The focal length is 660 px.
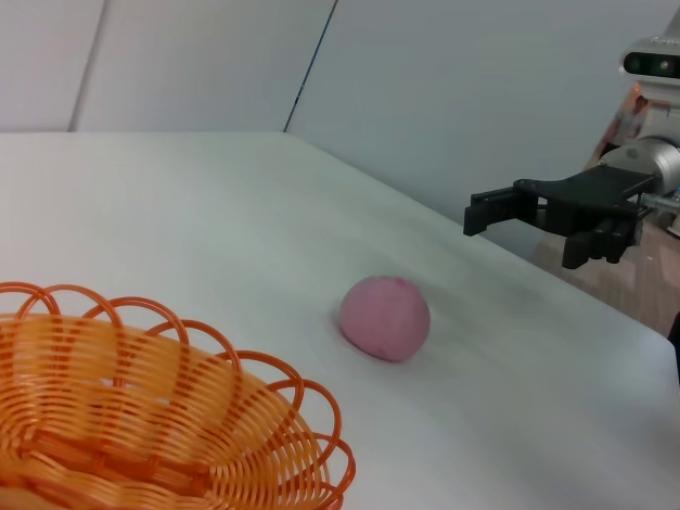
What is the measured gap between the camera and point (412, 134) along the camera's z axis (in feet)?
2.891

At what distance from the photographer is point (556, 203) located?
1.507 ft

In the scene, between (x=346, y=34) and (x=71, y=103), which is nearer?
(x=71, y=103)

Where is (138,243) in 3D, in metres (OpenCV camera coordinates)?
(-0.137, -0.008, 0.450)

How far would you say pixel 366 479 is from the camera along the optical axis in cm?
32.6

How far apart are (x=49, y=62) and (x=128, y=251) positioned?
0.651 ft

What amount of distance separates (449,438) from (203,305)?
16.9 cm

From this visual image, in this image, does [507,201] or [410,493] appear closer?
[410,493]

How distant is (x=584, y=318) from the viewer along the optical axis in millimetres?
710

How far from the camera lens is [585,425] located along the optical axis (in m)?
0.481

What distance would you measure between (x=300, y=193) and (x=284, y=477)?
17.96 inches

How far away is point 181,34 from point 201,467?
47.9 centimetres

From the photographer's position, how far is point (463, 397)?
17.39 inches

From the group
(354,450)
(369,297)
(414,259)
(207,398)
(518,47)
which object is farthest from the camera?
(518,47)

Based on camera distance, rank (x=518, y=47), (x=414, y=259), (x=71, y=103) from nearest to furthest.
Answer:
(x=71, y=103) → (x=414, y=259) → (x=518, y=47)

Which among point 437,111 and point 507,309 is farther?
point 437,111

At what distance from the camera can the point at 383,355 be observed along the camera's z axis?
1.435ft

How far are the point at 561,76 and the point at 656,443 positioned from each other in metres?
0.474

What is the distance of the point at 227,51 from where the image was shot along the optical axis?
0.717 meters

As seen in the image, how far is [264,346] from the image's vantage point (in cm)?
39.7

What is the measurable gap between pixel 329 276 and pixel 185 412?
25.7 centimetres

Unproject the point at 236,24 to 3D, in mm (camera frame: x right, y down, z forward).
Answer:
(-110, -245, 707)

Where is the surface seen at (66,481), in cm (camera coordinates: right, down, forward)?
(-10.3, 8.5, 24.9)
